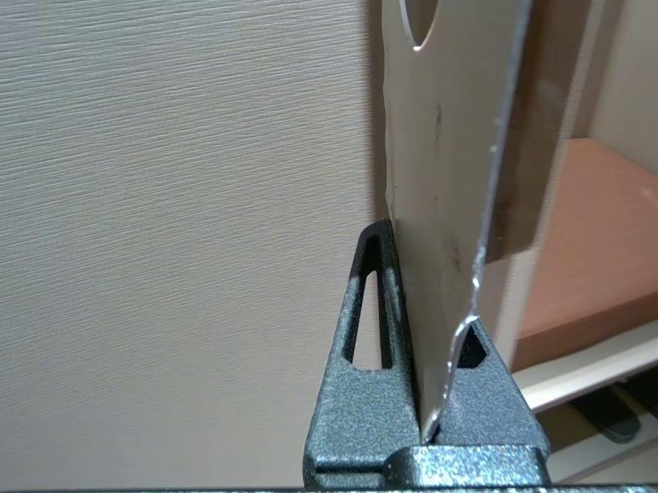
Q: Camera-to-point at [175, 352] range, in meters? No need to be exact. Answer in a sentence.
A: I'd say 0.20 metres.
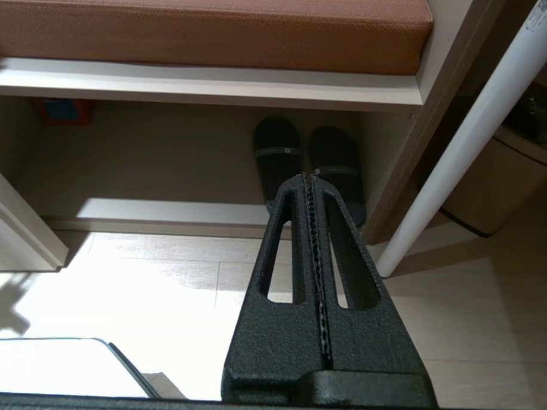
Q: Camera-to-point at [340, 52] range, in meters? No need to be exact. Answer in a sentence.
A: I'd say 0.53 metres.
